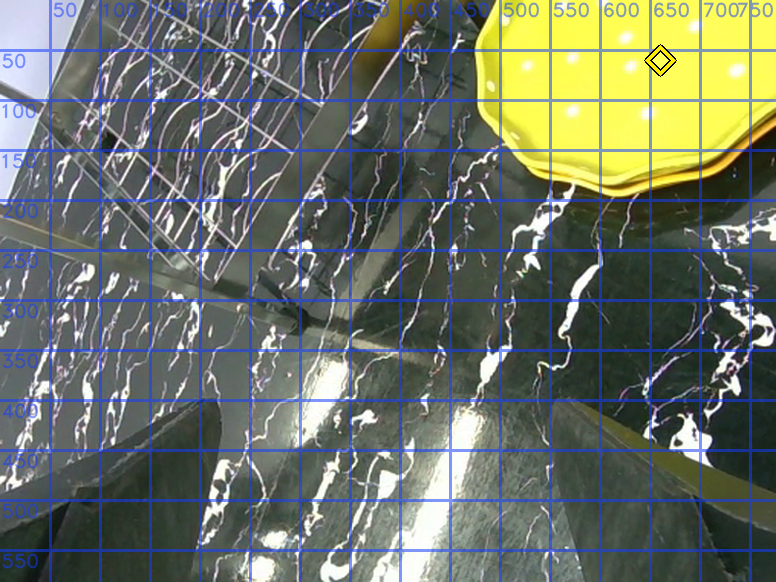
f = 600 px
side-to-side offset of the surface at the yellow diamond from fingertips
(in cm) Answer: 15.6 to the right
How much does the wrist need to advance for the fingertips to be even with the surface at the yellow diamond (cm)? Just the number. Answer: 25.3
